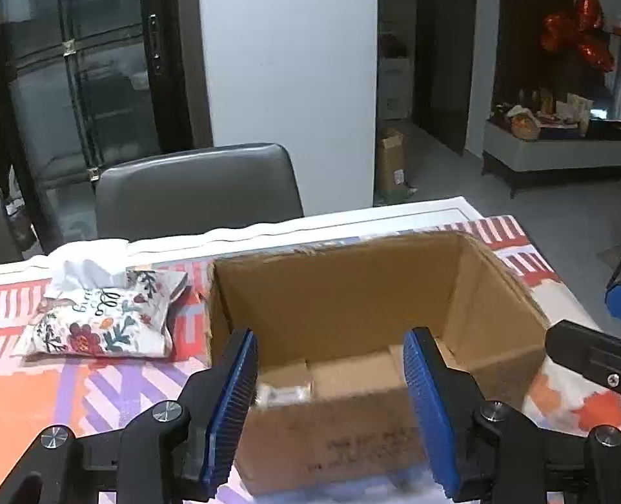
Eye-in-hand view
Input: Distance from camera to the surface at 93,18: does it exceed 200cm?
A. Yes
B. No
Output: B.
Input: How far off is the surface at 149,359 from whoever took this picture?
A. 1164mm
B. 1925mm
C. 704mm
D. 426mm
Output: D.
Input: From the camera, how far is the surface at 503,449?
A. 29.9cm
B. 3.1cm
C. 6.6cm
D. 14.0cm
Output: C.
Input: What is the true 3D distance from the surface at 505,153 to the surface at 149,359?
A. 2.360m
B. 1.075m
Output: A.
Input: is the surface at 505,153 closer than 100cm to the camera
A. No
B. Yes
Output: A.
